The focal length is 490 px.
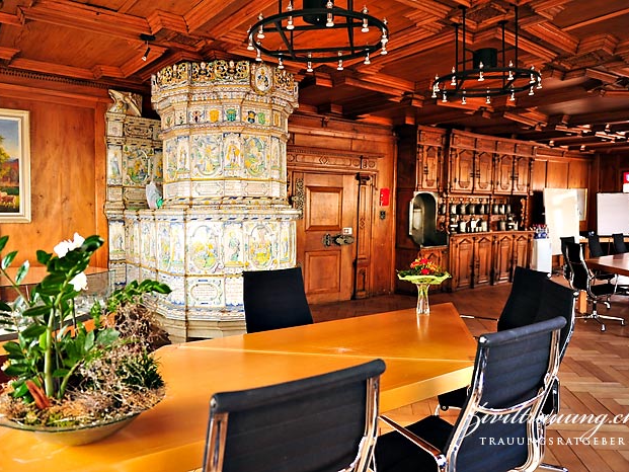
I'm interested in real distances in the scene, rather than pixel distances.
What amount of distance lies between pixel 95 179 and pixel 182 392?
4947 millimetres

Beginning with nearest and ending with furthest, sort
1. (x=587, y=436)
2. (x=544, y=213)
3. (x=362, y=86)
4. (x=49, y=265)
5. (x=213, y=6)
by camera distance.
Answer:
(x=49, y=265), (x=587, y=436), (x=213, y=6), (x=362, y=86), (x=544, y=213)

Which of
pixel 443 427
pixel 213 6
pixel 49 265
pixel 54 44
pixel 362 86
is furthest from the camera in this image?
pixel 362 86

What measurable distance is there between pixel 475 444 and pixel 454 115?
6.85 m

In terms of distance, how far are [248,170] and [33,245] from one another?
273 cm

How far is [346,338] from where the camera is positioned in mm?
2636

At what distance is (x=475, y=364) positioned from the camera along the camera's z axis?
1614 mm

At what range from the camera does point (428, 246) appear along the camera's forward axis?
855 cm

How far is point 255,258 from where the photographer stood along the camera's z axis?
5.47 metres

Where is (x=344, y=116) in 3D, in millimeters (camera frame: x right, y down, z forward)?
(481, -1890, 7781)

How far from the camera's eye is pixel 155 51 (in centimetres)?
486

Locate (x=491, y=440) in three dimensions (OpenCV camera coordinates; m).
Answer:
(0.67, 0.77, 1.86)

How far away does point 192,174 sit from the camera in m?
5.45

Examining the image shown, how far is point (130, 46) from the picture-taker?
193 inches

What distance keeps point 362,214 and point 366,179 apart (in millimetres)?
579

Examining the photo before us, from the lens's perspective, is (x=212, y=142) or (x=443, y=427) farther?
(x=212, y=142)

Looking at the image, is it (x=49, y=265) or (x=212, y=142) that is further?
(x=212, y=142)

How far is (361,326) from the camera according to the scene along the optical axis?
2.90m

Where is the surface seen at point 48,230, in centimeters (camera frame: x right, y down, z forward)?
(-320, -7, 579)

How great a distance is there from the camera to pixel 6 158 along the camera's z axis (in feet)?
17.9

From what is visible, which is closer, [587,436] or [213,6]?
[587,436]

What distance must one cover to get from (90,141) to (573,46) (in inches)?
216

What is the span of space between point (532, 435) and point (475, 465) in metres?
0.30
